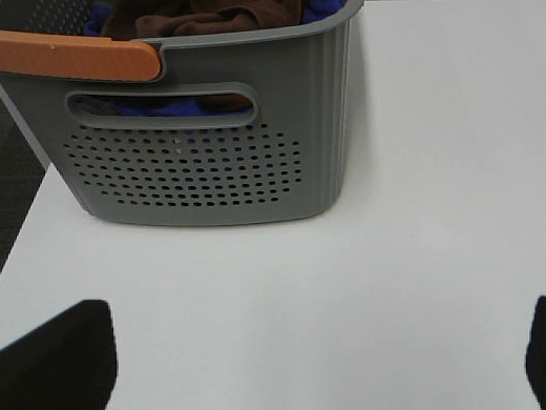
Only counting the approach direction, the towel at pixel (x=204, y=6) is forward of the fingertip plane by 394 mm.
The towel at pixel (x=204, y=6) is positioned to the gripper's left.
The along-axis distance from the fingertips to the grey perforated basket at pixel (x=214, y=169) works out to 274 mm.
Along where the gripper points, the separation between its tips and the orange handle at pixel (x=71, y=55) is 204 mm.
